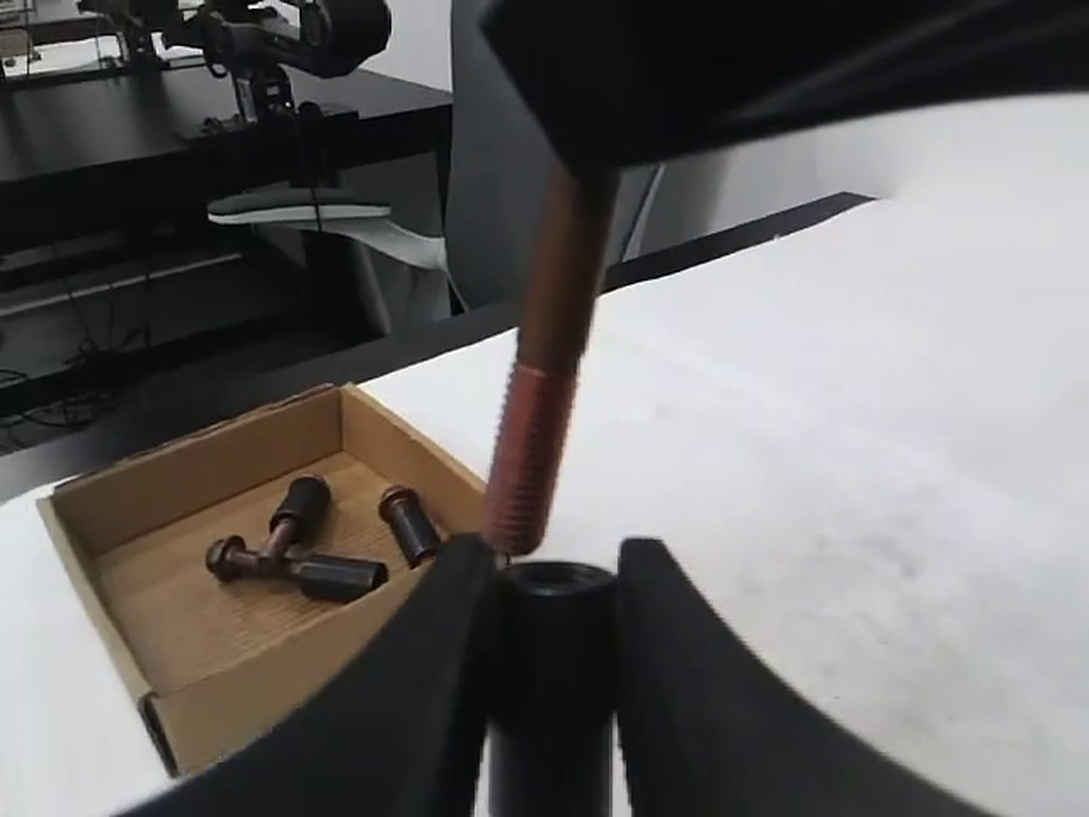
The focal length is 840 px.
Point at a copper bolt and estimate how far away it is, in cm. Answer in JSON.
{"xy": [540, 365], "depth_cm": 10.4}
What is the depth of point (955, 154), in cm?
78.1
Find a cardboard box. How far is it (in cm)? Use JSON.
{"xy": [126, 487], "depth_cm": 40.8}
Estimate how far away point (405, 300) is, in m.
1.927
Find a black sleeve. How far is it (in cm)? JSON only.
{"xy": [548, 681], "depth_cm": 11.0}
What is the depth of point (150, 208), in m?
1.184
